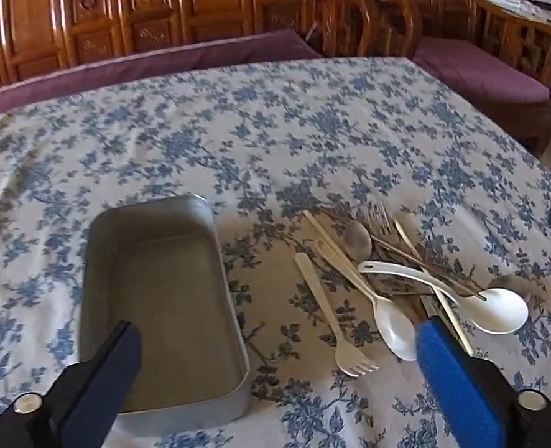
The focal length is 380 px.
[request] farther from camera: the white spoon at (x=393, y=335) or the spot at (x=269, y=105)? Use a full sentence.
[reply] Out of the white spoon at (x=393, y=335) and the spot at (x=269, y=105), the one further from the camera is the spot at (x=269, y=105).
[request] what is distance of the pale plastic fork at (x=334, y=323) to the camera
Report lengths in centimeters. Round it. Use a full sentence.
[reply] The camera sees the pale plastic fork at (x=334, y=323) at a depth of 32 centimeters.
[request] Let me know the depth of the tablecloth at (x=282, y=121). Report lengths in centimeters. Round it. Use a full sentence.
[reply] Along the camera's viewing axis, the tablecloth at (x=282, y=121) is 59 centimeters out.
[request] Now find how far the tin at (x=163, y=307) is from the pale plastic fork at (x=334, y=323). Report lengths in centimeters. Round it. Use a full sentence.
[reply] The straight-line distance between the pale plastic fork at (x=334, y=323) and the tin at (x=163, y=307) is 15 centimeters.
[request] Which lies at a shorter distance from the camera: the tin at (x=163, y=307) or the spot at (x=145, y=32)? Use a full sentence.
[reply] From the camera's viewpoint, the closer of the tin at (x=163, y=307) and the spot at (x=145, y=32) is the tin at (x=163, y=307).
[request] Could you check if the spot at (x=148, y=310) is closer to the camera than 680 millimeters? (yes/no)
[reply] Yes
